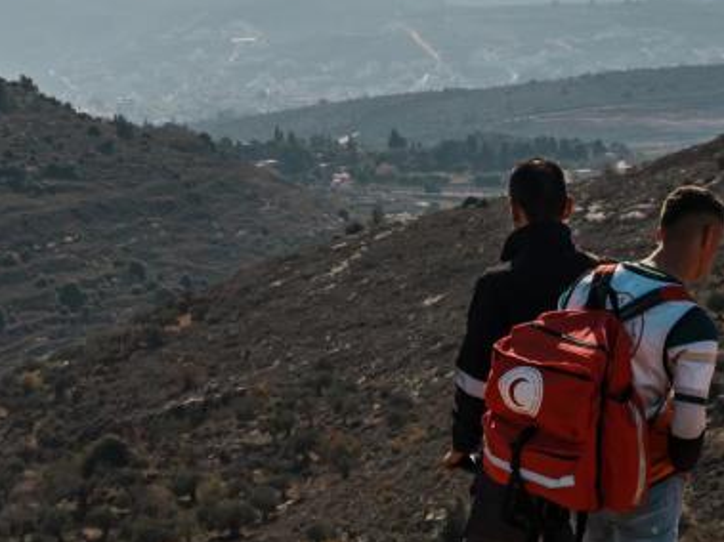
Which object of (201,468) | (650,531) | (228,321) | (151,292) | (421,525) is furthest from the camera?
(151,292)

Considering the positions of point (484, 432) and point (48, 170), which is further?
point (48, 170)

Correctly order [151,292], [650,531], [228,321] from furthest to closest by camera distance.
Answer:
[151,292] → [228,321] → [650,531]

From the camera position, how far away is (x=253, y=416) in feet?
89.4

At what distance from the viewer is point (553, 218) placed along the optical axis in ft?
16.1

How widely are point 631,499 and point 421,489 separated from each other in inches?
629

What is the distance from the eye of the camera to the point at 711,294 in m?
22.7

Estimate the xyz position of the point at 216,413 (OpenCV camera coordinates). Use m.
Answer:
(-2.99, 2.93, 28.39)

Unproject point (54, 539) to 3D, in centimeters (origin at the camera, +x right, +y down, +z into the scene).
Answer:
(-508, 443, 2267)

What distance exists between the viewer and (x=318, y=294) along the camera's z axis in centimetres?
3629

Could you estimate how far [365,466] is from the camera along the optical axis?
22.1m

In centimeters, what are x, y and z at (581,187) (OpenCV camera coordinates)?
(616, -231, 3897)

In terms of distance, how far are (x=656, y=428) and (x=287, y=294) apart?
109ft

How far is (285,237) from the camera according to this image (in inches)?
2903

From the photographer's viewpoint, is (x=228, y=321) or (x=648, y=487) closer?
(x=648, y=487)

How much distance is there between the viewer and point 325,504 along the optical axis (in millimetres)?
20902

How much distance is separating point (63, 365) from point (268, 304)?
249 inches

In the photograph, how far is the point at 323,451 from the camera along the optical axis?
23474 millimetres

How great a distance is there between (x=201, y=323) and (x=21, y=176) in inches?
1435

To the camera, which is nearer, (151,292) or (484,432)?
(484,432)

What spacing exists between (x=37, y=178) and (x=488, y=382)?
69765 millimetres

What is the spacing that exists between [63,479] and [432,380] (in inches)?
287

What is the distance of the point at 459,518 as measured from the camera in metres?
17.8
